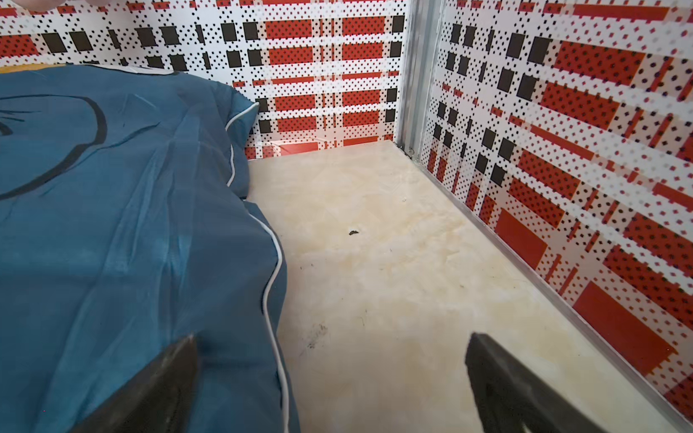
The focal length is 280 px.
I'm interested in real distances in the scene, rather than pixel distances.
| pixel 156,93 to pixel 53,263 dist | 21.3 cm. |
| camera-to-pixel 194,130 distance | 24.6 cm. |
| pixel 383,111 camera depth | 51.8 cm. |
